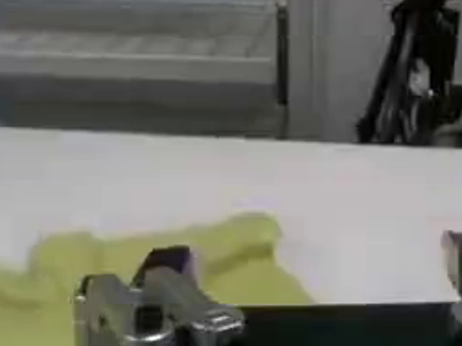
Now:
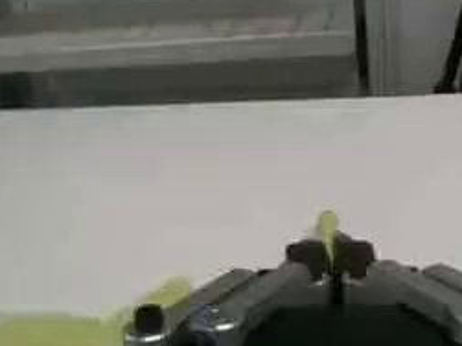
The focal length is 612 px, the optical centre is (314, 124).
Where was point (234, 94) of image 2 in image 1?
[149, 112]
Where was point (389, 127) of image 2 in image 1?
[295, 177]
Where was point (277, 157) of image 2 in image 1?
[165, 204]
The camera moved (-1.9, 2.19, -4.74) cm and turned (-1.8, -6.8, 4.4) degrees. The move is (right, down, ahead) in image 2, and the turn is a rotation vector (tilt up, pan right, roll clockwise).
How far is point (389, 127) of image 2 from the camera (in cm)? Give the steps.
In image 1: (295, 177)
Lens distortion: small
Without the rotation = (295, 177) rotated by (1.8, 6.8, -4.4) degrees = (371, 156)
Parallax in y = 156 - 127 = 29 px
Pixels from centre = 156 - 124 = 32 px
Depth = (focal length * move down - pixels from centre * move ahead) / parallax = (612 * 2.19 - 32 * (-4.74)) / 29 = (1340.28 - (-151.68)) / 29 = 1491.96 / 29 = 51.4 cm
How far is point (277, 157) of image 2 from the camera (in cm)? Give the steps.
In image 1: (165, 204)
Lens distortion: small
Without the rotation = (165, 204) rotated by (1.8, 6.8, -4.4) degrees = (246, 191)
Parallax in y = 191 - 157 = 34 px
Pixels from centre = 191 - 124 = 67 px
Depth = (focal length * move down - pixels from centre * move ahead) / parallax = (612 * 2.19 - 67 * (-4.74)) / 34 = (1340.28 - (-317.58)) / 34 = 1657.86 / 34 = 48.8 cm
